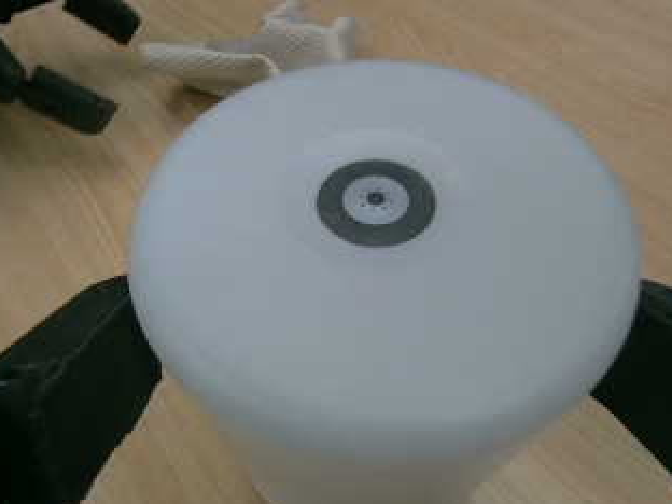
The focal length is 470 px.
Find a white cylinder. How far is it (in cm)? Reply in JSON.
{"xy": [384, 283], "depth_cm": 6.2}
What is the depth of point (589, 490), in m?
0.157
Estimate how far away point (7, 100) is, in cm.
23.0
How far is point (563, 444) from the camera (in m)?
0.166
